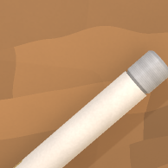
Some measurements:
Measured from the camera, pixel (58, 45) is 3.0 inches away.
The marker at pixel (49, 157) and pixel (133, 157) are 1.5 inches apart.
Pixel (120, 133) lies at a distance from pixel (49, 119) of about 1.1 inches.
The distance between the lens and pixel (49, 119) is 3.5 inches.
Measured from the camera, the marker at pixel (49, 157) is 3.2 inches away.
As far as I can tell, pixel (133, 157) is 4.0 inches from the camera.
From the viewpoint of this photo, pixel (120, 133) is 3.8 inches away.
